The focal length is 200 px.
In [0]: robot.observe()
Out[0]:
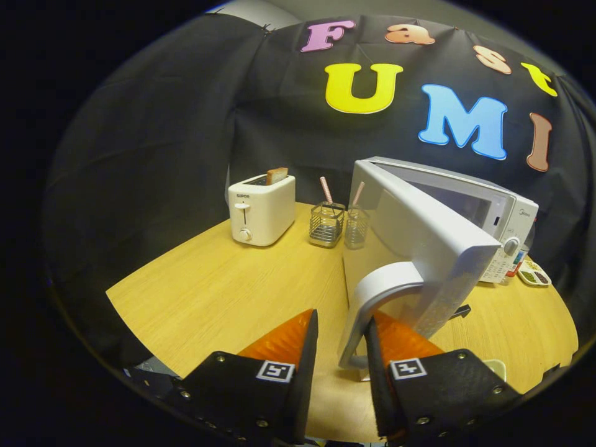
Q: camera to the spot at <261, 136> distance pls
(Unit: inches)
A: 33.8
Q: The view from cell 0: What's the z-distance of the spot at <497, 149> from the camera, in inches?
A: 15.9
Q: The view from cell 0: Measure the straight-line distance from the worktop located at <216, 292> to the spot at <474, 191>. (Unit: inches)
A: 20.6
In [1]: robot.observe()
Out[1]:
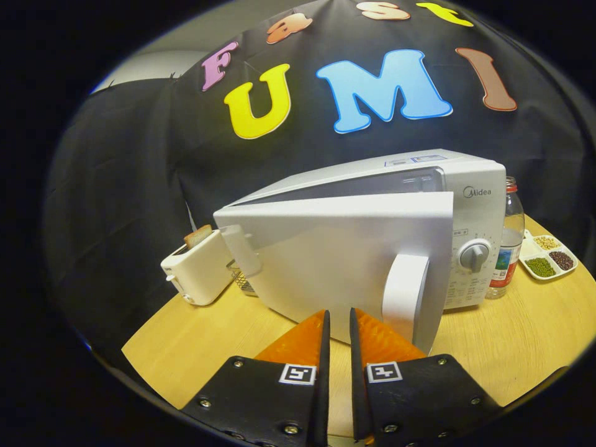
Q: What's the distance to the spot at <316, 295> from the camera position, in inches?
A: 7.7
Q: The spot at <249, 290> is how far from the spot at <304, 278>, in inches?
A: 12.3
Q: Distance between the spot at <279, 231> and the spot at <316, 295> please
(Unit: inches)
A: 3.3
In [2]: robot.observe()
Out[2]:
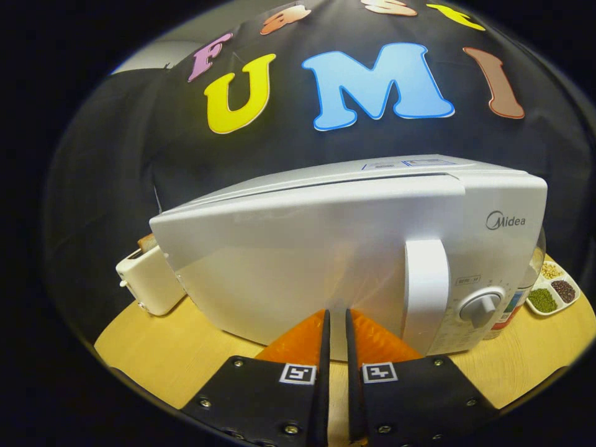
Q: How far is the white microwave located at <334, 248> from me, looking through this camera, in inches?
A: 4.5
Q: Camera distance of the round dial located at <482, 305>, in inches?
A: 3.5
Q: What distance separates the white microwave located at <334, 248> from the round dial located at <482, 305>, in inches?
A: 4.8
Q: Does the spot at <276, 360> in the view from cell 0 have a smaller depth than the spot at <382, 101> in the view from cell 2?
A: yes
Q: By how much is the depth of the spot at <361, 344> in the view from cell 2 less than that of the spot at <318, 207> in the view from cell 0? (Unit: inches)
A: 18.4
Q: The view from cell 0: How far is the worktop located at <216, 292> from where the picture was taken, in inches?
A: 13.9
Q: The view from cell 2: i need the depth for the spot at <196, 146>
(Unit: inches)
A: 25.5
